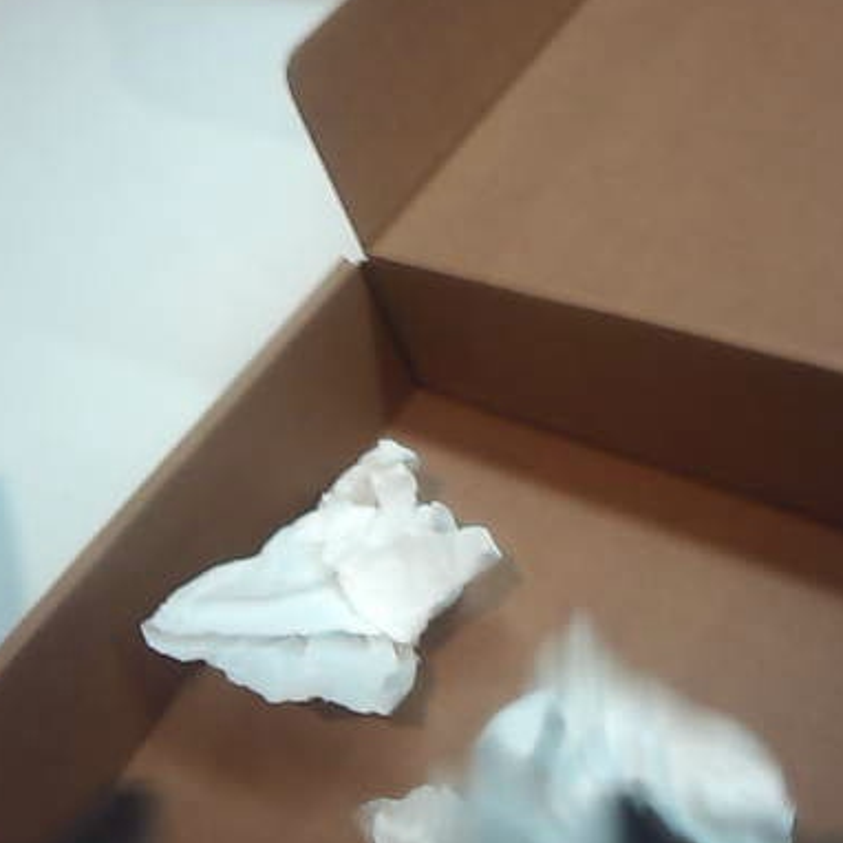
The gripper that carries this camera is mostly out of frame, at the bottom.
Input: How far laterally do the gripper fingers have to travel to be aligned with the box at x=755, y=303?
Output: The lateral offset of the box from the gripper fingertips is 7.4 cm right.
Input: how much further forward from fingertips to the box
Output: Along the tool axis, the box sits beyond the tool tip by 16.4 cm.
